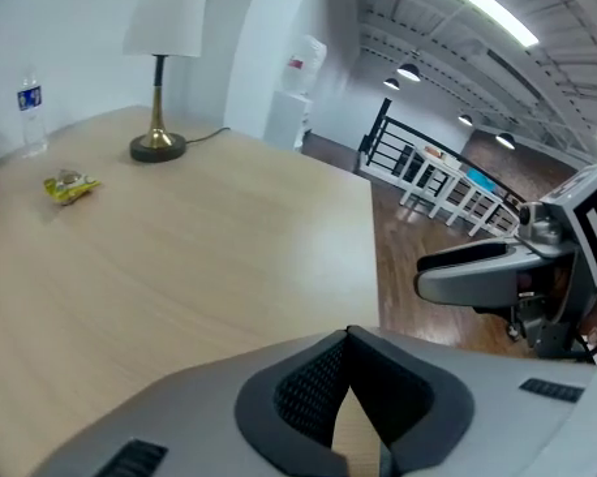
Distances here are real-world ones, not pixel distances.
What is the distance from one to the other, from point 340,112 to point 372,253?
16.886 ft

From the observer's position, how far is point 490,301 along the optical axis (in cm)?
9.2

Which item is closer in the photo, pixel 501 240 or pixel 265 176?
pixel 501 240

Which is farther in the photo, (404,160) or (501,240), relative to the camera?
(404,160)

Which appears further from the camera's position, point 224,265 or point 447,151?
point 447,151

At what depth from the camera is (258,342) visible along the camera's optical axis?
18.4cm

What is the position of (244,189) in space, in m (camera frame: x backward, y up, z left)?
(-0.373, 0.092, 0.105)

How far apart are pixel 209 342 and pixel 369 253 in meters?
0.27

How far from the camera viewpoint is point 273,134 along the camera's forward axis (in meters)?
1.56

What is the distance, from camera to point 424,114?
13.060 ft

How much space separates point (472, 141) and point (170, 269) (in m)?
7.33

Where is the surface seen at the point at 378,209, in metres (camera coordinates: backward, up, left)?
(-2.161, 0.351, -0.940)

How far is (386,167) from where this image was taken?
10.079 ft

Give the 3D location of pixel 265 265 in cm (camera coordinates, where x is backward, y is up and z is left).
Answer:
(-25.7, -3.4, 4.3)

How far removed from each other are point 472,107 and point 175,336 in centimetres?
687.3

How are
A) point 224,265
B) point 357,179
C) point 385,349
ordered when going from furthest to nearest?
1. point 357,179
2. point 224,265
3. point 385,349

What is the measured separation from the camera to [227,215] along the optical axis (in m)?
0.31

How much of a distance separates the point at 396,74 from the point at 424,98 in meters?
0.97

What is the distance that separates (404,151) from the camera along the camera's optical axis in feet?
9.16

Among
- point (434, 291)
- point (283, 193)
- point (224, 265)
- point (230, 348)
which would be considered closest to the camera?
point (434, 291)

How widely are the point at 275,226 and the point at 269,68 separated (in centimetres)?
127.4

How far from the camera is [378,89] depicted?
395.8 cm

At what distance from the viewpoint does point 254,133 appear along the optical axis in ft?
4.29
